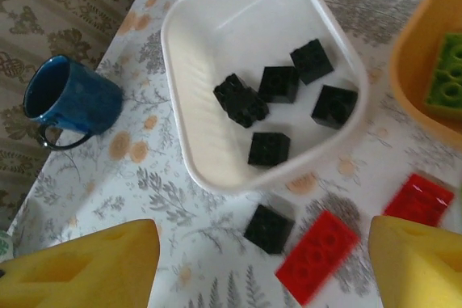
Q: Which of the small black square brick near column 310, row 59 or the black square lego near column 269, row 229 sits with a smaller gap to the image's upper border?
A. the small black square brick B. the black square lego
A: A
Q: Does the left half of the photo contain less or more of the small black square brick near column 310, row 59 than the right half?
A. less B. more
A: A
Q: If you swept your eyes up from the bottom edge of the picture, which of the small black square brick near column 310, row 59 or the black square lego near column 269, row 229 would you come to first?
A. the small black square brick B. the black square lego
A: B
